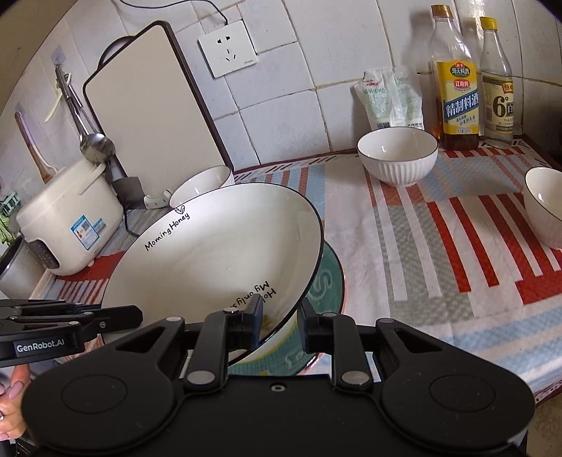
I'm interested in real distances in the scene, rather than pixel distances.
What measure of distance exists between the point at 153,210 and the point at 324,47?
0.49 meters

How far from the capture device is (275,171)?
0.48 meters

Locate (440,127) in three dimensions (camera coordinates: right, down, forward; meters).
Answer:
(0.292, -0.208, 0.367)

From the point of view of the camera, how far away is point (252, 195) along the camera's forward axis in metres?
0.23

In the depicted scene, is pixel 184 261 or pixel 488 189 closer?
pixel 184 261

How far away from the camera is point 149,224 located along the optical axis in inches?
19.79

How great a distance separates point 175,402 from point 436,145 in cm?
37.3

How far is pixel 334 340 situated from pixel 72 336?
0.501 ft

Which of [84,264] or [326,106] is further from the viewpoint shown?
[84,264]

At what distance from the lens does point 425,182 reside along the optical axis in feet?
1.08

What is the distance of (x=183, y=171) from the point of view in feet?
1.68

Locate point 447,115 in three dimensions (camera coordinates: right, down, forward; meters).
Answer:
(0.281, -0.211, 0.327)

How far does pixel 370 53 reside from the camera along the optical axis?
337 mm

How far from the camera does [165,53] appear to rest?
1.157 ft

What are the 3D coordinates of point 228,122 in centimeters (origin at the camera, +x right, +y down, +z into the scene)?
(-9.7, -24.1, 47.3)

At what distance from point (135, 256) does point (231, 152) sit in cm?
36.5

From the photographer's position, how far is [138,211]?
0.59 meters

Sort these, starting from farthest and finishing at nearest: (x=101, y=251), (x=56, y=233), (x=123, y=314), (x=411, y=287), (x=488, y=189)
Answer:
1. (x=101, y=251)
2. (x=56, y=233)
3. (x=488, y=189)
4. (x=411, y=287)
5. (x=123, y=314)

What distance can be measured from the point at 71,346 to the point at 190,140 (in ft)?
1.45

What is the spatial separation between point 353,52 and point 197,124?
12.28 inches

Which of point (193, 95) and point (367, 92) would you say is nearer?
point (367, 92)

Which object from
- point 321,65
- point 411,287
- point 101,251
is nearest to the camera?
point 411,287

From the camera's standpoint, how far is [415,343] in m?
0.07
